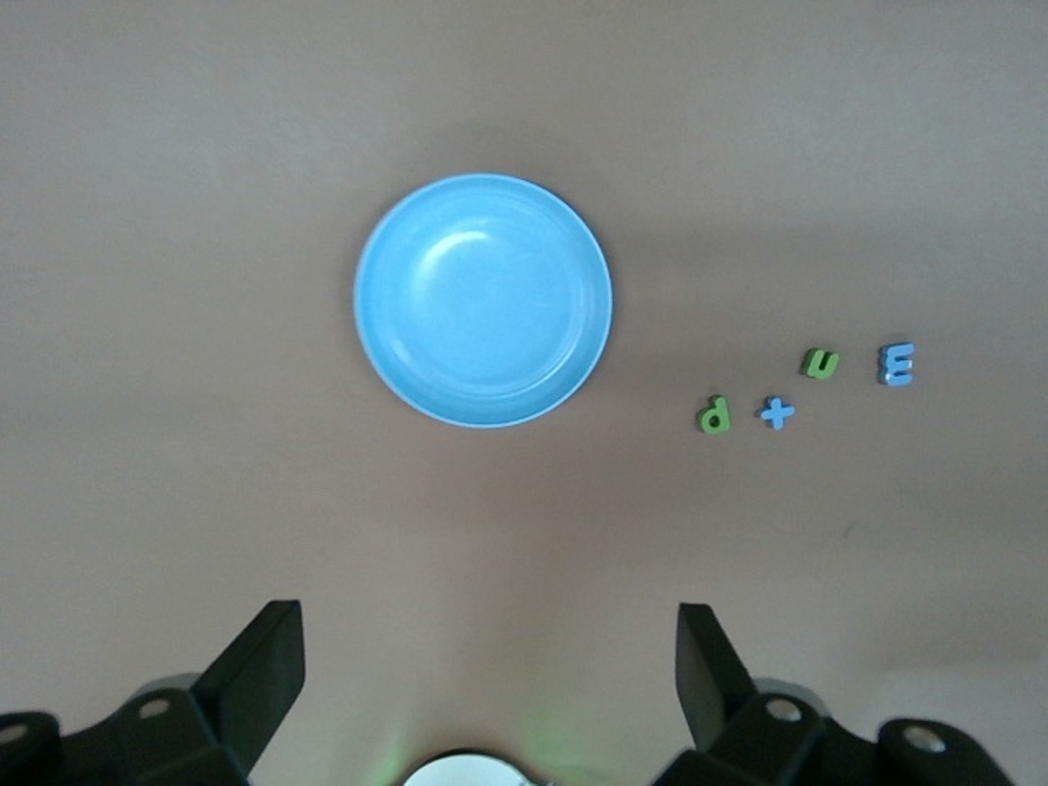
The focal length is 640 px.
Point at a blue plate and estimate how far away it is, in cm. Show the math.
Position in the image: (482, 298)
Edge pixels: (356, 300), (611, 300)
Span in the image = 611 − 356 = 255 px
True span ≈ 19.8 cm
Distance from the camera = focal length × true span ÷ span in the image = 640 × 19.8 ÷ 255 = 49.7 cm
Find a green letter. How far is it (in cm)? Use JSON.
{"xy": [714, 421], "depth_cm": 56.5}
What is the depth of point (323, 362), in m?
0.528
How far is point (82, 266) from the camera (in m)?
0.493
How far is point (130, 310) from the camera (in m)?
0.506
